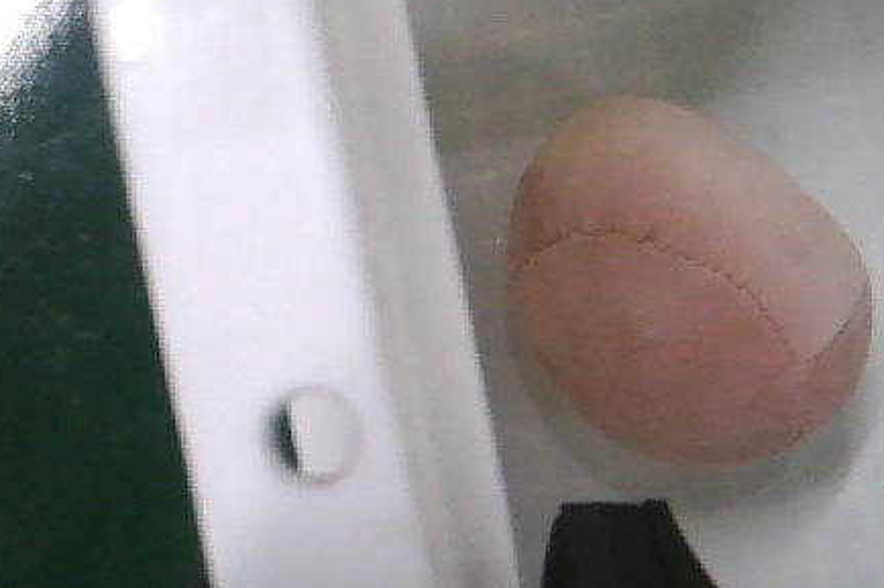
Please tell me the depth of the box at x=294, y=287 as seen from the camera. Maybe 0.068 m.
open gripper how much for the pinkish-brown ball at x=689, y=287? Best guess: 0.086 m.
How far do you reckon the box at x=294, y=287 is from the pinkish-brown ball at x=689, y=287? The distance is about 0.148 m.
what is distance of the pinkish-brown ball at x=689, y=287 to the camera About 0.204 m.
